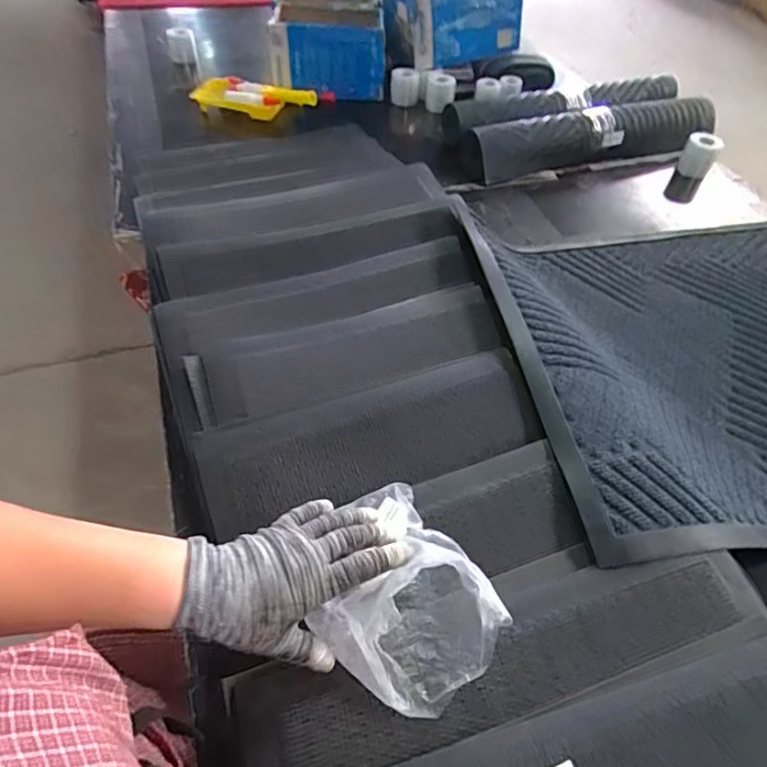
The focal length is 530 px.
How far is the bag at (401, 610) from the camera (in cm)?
44.8
